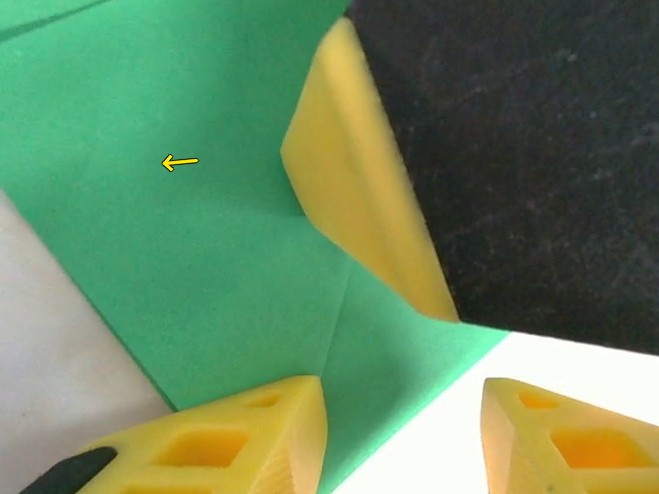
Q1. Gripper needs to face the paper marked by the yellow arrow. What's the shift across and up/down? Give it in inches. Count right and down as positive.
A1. -1.4, -1.8

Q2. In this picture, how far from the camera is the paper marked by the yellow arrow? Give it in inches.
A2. 3.0

